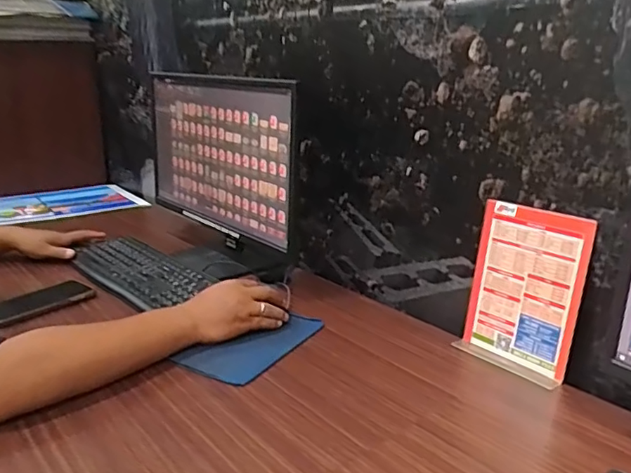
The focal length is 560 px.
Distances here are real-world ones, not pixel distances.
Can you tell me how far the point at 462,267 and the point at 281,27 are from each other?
576 millimetres

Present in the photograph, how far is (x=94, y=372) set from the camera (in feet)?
2.207

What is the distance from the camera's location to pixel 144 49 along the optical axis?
154.0 centimetres

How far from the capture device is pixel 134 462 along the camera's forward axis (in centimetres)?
54.5

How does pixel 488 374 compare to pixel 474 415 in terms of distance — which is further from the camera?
pixel 488 374

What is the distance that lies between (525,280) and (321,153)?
0.456 m

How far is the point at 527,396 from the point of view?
0.699 m

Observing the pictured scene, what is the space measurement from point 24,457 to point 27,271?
2.168ft

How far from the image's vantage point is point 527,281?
29.03 inches

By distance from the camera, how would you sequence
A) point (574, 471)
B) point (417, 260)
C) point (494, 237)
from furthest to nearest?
point (417, 260), point (494, 237), point (574, 471)

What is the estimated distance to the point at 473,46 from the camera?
2.471ft

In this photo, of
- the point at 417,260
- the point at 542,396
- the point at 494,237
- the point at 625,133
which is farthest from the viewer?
the point at 417,260

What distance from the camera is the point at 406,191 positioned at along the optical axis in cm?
89.6

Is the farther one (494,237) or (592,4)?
(494,237)

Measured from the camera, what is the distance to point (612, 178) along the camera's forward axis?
64.6 centimetres

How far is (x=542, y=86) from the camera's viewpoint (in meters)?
0.693

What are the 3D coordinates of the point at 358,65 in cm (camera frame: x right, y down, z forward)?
(7.1, -28.2, 91.8)

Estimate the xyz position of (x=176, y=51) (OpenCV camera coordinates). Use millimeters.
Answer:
(-351, -468, 1410)

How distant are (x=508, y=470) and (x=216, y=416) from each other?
0.315 meters

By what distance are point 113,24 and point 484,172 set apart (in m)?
1.359

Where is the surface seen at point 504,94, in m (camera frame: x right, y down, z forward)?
(0.249, -0.187, 0.733)

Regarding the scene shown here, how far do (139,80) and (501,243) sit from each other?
1189 mm
